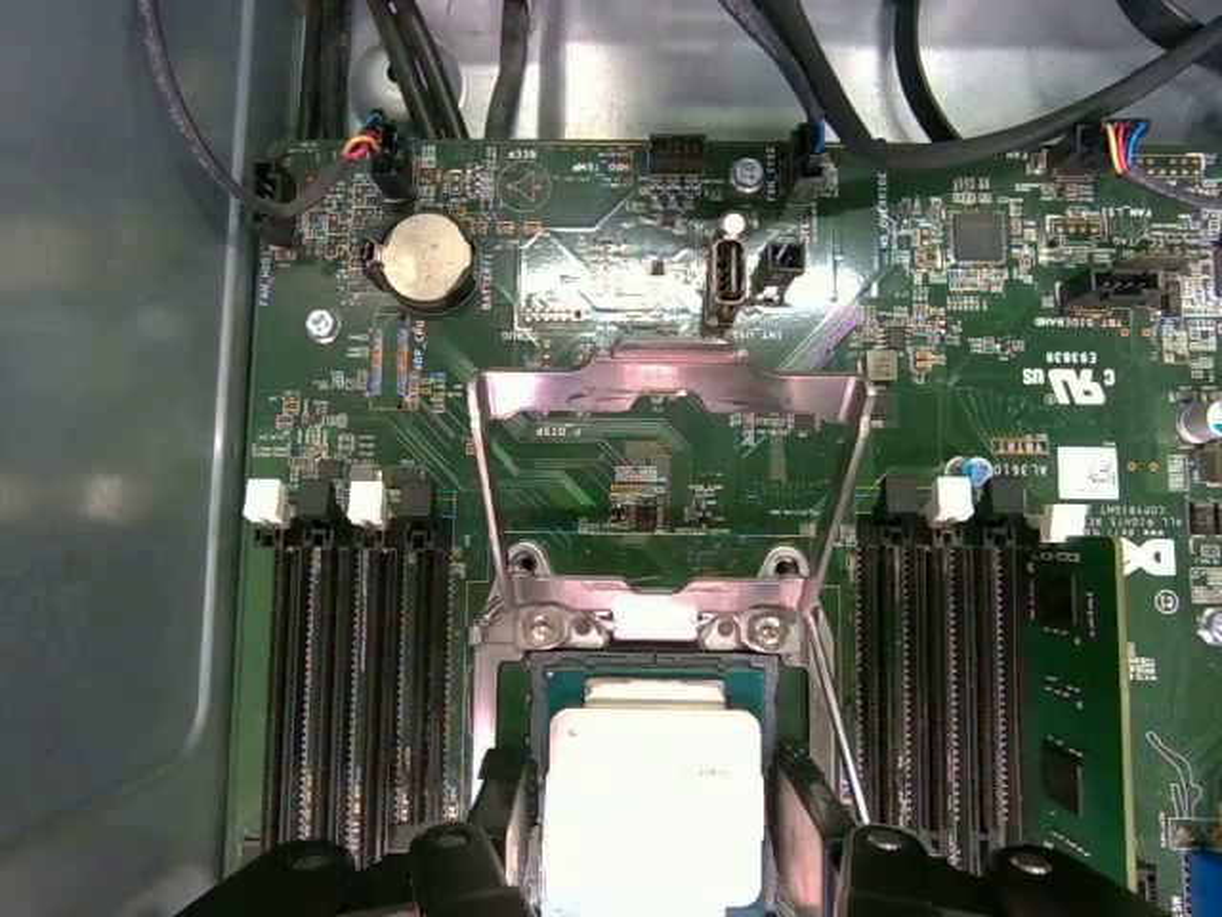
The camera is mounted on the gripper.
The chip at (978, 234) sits 6.6 in from the camera.
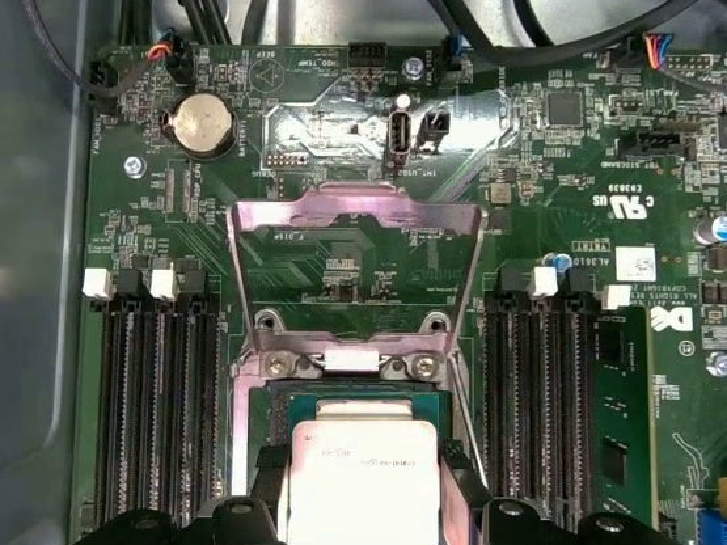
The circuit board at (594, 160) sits 6.9 in from the camera.
